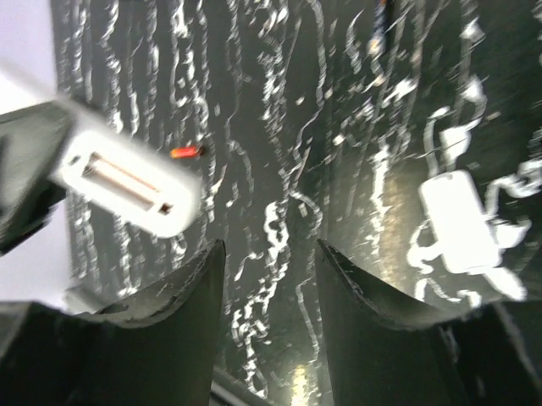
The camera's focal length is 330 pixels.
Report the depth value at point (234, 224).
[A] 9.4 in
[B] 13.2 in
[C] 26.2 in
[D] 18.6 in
B
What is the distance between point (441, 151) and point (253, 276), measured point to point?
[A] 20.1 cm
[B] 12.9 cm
A
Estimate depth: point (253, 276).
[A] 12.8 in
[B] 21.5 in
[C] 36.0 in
A
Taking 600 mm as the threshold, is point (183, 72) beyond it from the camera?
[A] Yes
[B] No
B
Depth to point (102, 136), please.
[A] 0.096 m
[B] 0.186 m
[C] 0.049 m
B
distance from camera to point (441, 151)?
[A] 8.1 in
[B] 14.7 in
A
